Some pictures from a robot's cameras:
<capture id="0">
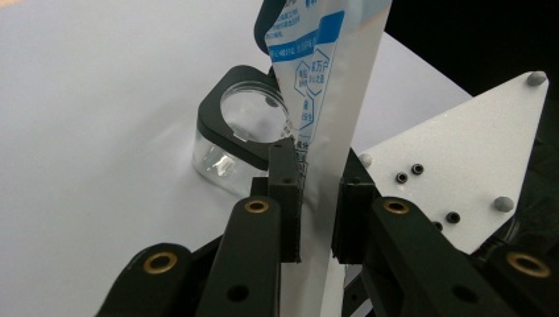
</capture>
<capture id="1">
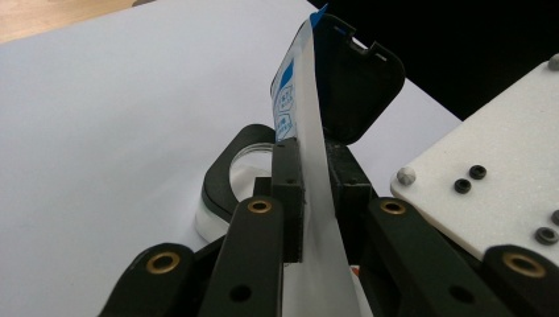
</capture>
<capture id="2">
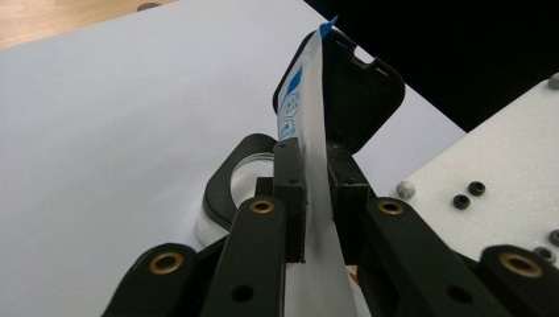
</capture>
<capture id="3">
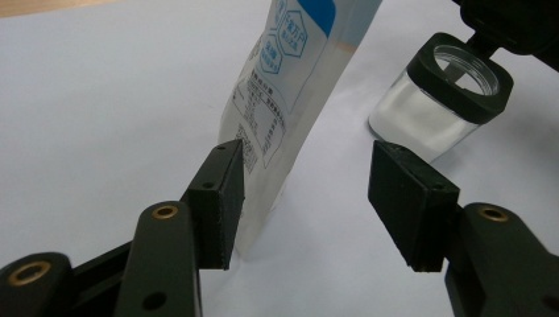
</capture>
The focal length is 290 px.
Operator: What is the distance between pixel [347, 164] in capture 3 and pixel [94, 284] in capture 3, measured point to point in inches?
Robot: approximately 8.2 inches
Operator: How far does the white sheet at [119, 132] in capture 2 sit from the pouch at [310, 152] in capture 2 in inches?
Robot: approximately 9.0 inches
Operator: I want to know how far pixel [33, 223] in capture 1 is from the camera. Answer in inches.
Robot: approximately 8.0 inches
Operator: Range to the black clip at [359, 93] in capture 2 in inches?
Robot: approximately 7.2 inches
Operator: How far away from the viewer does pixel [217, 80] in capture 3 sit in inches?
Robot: approximately 10.3 inches
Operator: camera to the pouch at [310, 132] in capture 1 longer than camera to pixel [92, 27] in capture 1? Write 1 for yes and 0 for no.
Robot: 0
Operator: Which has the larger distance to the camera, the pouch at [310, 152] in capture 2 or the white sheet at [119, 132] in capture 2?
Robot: the white sheet
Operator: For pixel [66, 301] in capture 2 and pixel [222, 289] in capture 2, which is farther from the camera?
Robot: pixel [66, 301] in capture 2
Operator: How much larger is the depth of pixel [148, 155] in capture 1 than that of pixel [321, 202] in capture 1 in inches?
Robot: approximately 6.6 inches
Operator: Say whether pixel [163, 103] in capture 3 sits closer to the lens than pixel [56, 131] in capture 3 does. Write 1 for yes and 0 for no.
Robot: 0
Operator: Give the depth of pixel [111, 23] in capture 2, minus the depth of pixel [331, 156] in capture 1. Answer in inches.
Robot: 9.0 inches
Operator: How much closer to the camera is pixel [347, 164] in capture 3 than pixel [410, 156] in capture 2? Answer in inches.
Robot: 5.4 inches
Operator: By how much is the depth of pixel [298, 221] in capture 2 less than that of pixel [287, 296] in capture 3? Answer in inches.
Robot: 3.6 inches
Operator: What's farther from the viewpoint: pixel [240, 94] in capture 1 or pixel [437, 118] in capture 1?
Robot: pixel [437, 118] in capture 1
